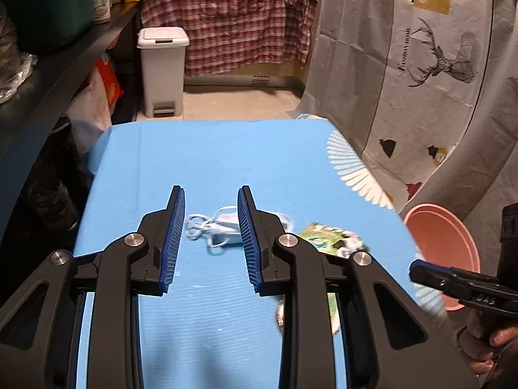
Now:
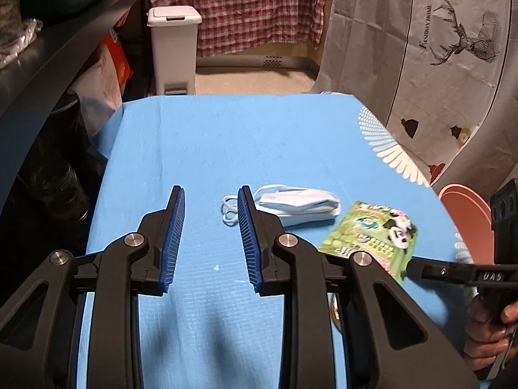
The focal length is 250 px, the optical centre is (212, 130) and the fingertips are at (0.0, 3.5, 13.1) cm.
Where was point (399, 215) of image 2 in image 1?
[350, 237]
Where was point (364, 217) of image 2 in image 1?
[315, 237]
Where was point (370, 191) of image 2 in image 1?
[328, 213]
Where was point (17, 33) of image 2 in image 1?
[16, 69]
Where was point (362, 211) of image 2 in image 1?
[315, 231]
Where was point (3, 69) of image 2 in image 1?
[5, 103]
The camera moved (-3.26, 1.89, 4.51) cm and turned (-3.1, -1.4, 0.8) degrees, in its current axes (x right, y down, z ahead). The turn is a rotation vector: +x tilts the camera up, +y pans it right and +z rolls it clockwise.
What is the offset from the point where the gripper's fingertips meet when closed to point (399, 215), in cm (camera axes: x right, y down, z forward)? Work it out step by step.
Same point in image 1: (350, 237)
Lens distortion: too large to triangulate
Depth ≈ 21.6 cm
Right of the camera ≈ 21.6 cm
Down from the camera ≈ 9.9 cm
Offset = (right, down, depth) - fingertips = (21.6, 9.9, 21.6) - (0.0, 3.5, 13.1) = (21.6, 6.4, 8.5) cm
Between the fingers? no
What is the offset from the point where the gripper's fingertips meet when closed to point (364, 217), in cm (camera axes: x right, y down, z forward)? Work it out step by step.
Same point in image 1: (315, 237)
Lens distortion: too large to triangulate
Depth ≈ 22.6 cm
Right of the camera ≈ 16.8 cm
Down from the camera ≈ 9.7 cm
Offset = (right, down, depth) - fingertips = (16.8, 9.7, 22.6) - (0.0, 3.5, 13.1) = (16.8, 6.2, 9.5) cm
Between the fingers? no
